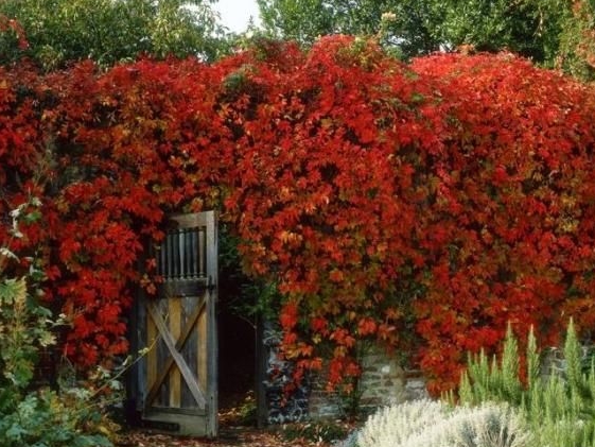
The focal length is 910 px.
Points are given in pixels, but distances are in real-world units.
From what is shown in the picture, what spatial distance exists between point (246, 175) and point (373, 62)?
2001 millimetres

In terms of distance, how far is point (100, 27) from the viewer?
56.4ft

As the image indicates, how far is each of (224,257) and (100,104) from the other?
104 inches

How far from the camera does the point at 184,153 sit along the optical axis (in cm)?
948

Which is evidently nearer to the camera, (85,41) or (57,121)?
(57,121)

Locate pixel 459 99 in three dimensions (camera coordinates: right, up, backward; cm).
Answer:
(178, 137, -1004)

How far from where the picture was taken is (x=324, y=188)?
30.9ft

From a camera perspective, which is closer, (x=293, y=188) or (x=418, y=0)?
(x=293, y=188)

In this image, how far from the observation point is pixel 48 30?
16767 mm

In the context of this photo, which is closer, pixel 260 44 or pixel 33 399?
pixel 33 399

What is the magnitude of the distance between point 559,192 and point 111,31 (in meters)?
10.0

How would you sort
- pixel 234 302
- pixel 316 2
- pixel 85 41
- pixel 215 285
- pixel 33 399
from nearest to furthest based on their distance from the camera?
pixel 33 399
pixel 215 285
pixel 234 302
pixel 85 41
pixel 316 2

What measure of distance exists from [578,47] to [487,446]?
430 inches

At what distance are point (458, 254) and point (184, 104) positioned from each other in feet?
11.1

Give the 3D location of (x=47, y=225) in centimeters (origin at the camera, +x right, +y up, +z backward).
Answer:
(-247, -2, -892)

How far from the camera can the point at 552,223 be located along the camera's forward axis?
10363mm

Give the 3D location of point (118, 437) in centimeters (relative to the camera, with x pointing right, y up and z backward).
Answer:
(-165, -198, -835)

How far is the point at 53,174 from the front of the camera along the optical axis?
29.8ft

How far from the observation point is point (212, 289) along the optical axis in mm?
8834

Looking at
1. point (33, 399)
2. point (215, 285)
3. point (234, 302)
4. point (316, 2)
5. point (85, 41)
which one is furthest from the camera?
point (316, 2)

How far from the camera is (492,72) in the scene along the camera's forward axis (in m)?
10.4

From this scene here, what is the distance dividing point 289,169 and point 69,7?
30.2ft

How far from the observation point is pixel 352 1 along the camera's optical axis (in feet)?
70.2
